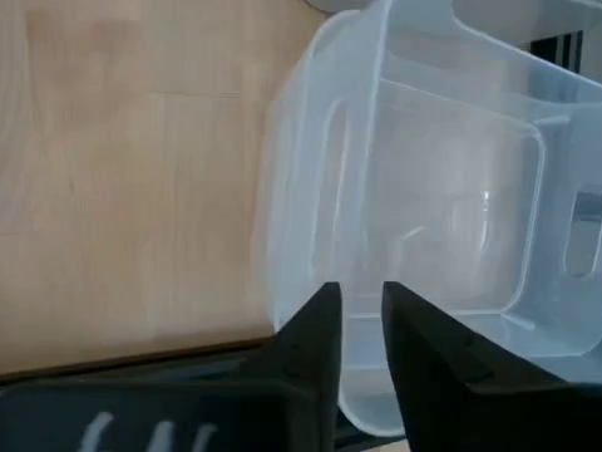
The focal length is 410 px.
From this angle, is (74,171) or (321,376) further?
(74,171)

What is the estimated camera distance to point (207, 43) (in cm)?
20.3

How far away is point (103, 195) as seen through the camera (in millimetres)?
196

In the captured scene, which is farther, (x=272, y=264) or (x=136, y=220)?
(x=272, y=264)

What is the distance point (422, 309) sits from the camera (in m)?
0.084

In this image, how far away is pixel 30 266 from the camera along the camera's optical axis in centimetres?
18.9

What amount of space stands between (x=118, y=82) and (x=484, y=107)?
218mm

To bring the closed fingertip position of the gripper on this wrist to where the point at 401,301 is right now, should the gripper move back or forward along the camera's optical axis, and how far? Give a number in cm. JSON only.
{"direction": "back", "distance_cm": 1.8}

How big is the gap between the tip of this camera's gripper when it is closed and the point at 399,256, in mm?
151

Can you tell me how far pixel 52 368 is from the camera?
0.195m

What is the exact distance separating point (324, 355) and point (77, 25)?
0.192m

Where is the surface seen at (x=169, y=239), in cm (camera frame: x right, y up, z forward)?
(-6.6, -0.7, 20.8)

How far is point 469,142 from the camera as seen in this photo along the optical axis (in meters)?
0.263

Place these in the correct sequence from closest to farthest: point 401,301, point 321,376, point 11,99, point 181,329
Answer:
point 321,376
point 401,301
point 11,99
point 181,329

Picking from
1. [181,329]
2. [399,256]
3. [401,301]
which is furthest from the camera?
[399,256]

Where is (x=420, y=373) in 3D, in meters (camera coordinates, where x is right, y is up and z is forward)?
(0.023, -0.028, 0.076)

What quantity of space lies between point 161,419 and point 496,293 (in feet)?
0.953

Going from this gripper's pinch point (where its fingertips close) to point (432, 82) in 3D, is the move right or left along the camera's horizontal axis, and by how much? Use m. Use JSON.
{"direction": "right", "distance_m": 0.066}

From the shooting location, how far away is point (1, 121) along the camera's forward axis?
17.9cm

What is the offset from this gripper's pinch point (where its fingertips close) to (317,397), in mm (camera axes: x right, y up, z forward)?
(-14, -5, -51)

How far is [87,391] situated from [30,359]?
195 millimetres

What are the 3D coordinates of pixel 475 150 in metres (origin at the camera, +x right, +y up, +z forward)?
(0.117, 0.051, 0.265)

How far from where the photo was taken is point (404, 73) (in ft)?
0.792

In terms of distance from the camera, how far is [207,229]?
0.213 meters

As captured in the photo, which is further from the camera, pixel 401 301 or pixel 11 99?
pixel 11 99

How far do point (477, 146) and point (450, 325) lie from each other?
0.221 metres

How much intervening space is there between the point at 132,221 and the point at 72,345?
65mm
